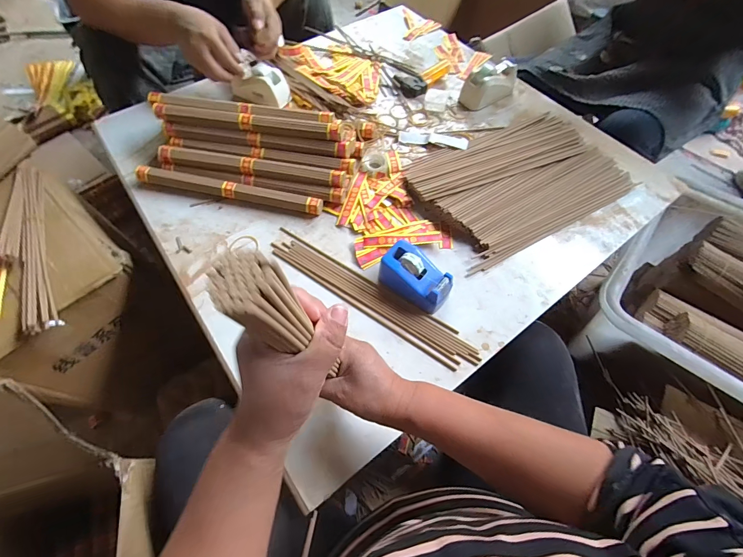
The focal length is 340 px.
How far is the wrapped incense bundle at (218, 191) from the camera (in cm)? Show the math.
Edges: (135, 173), (322, 209)
Actual span ≈ 31.7 cm
Span in pixels = √((322 − 135)² + (209 − 173)²) = 190 px
Depth = focal length × actual span ÷ span in pixels = 340 × 31.7 ÷ 190 = 56.7 cm
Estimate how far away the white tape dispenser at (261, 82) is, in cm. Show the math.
Edges: (230, 87), (289, 87)
Actual span ≈ 11.8 cm
Span in pixels = 289 − 230 = 59 px
Depth = focal length × actual span ÷ span in pixels = 340 × 11.8 ÷ 59 = 68.0 cm
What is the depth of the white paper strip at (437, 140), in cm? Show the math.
Edges: (398, 136), (468, 142)
Actual span ≈ 13.3 cm
Span in pixels = √((468 − 398)² + (142 − 136)²) = 70 px
Depth = focal length × actual span ÷ span in pixels = 340 × 13.3 ÷ 70 = 64.6 cm
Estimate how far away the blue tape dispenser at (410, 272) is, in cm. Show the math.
Edges: (382, 256), (446, 298)
Actual span ≈ 10.7 cm
Span in pixels = √((446 − 382)² + (298 − 256)²) = 77 px
Depth = focal length × actual span ÷ span in pixels = 340 × 10.7 ÷ 77 = 47.2 cm
